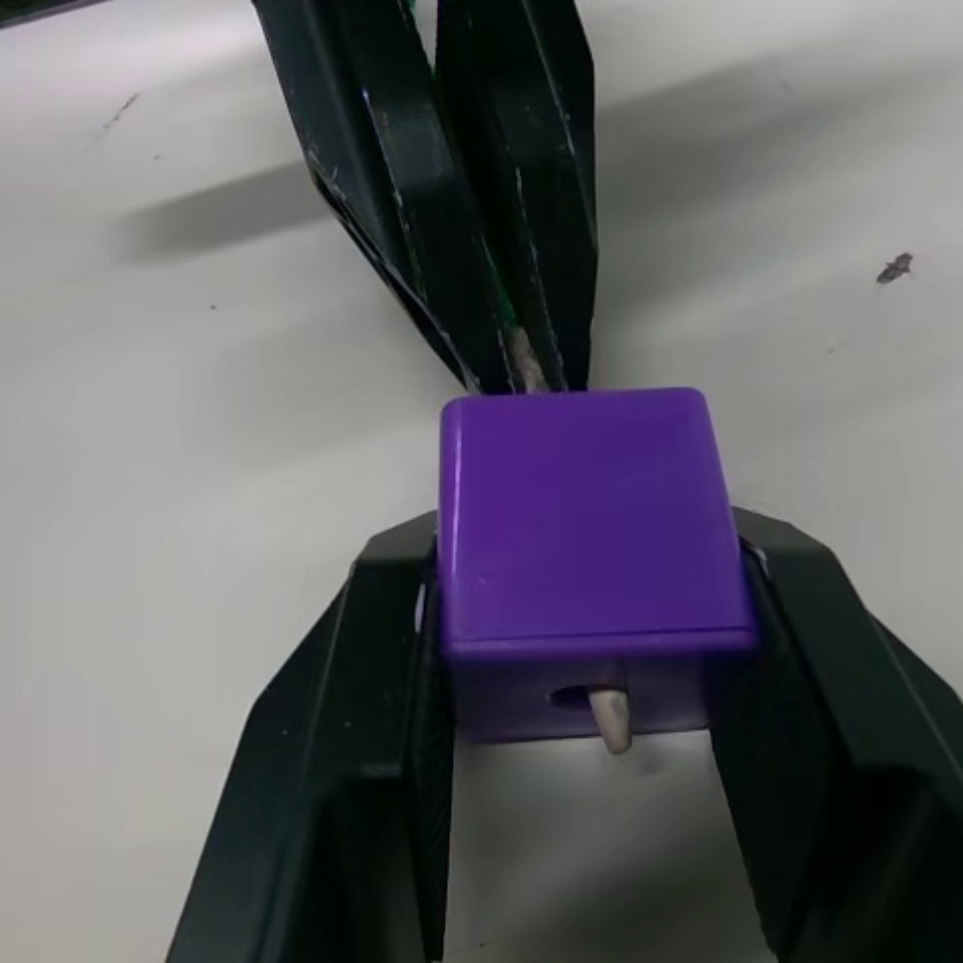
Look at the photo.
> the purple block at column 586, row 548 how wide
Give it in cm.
About 2.8 cm.
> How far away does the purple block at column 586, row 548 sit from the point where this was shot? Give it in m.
About 0.072 m.
